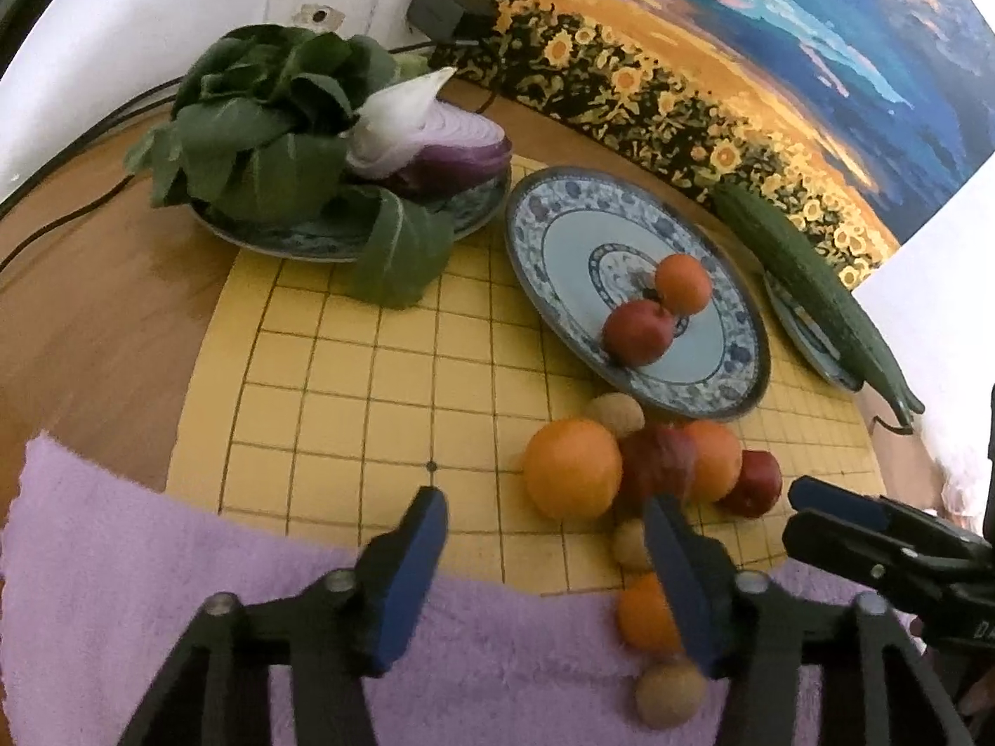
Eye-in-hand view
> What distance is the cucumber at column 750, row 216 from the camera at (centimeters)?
About 28.2cm.
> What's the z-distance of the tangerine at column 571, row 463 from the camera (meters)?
About 0.132m.
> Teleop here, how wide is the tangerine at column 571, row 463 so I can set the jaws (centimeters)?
About 3.2cm.
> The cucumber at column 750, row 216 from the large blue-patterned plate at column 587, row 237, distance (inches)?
About 5.8in.
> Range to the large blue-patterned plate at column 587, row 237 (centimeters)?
About 23.4cm.
